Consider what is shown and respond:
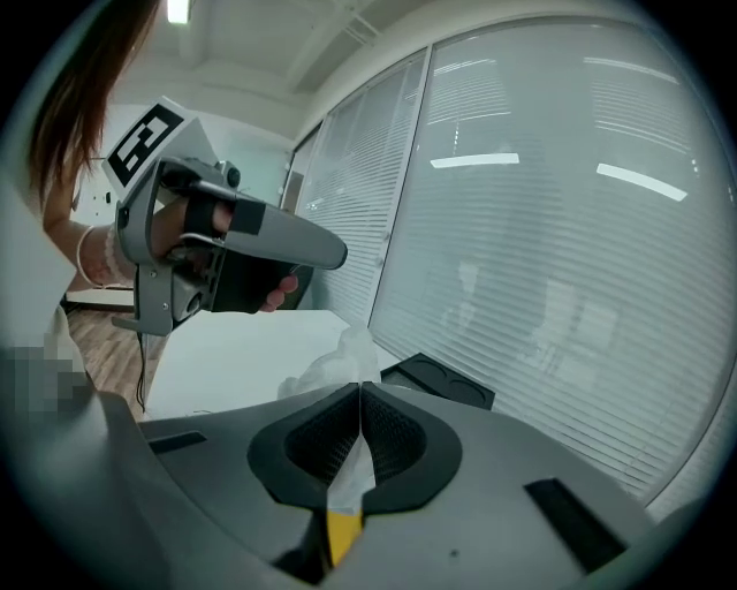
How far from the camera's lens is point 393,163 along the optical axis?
1.939ft

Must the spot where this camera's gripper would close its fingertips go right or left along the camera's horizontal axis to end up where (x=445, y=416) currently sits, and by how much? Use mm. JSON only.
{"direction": "right", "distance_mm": 40}

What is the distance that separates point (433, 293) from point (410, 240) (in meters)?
0.186

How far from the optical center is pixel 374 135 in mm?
678

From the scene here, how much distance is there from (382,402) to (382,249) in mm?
560

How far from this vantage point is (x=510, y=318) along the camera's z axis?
0.324m

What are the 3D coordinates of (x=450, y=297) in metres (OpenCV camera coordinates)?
(0.217, 0.009, 0.434)

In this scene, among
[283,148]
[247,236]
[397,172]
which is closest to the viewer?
[247,236]

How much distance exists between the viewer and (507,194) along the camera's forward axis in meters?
0.322

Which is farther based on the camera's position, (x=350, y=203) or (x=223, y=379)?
(x=350, y=203)

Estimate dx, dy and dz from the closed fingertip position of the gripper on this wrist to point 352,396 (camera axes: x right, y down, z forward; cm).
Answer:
(-0.2, 0.6, -1.5)

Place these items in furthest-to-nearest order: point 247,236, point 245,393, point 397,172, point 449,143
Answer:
point 397,172 > point 449,143 > point 245,393 > point 247,236

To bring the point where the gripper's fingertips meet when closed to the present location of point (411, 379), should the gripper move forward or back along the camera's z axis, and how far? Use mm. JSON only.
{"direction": "forward", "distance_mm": 220}

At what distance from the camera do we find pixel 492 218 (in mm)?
355

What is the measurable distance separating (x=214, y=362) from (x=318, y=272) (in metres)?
0.725

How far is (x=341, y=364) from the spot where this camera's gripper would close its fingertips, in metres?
0.016

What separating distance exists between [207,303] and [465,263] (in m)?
0.488

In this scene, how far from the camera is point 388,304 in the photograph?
58.3 centimetres

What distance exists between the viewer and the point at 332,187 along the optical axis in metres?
0.917

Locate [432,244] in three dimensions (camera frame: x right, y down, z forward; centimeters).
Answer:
(18.5, -14.4, 47.8)

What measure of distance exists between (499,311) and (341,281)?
0.625 meters

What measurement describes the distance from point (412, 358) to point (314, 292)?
2.443 ft

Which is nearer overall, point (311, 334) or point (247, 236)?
point (247, 236)

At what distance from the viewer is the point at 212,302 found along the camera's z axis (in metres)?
0.111

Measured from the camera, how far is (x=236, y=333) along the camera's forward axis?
1.344 ft

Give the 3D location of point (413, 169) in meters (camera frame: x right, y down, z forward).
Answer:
(0.157, -0.433, 0.519)

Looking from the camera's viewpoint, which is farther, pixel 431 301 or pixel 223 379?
pixel 431 301
